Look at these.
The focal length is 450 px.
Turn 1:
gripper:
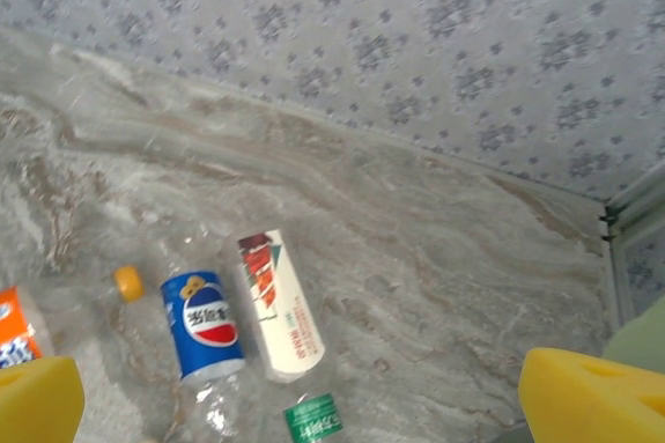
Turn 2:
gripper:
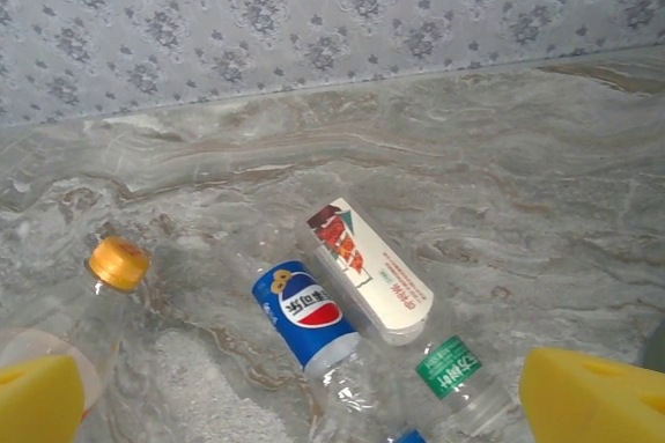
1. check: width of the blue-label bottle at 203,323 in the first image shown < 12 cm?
yep
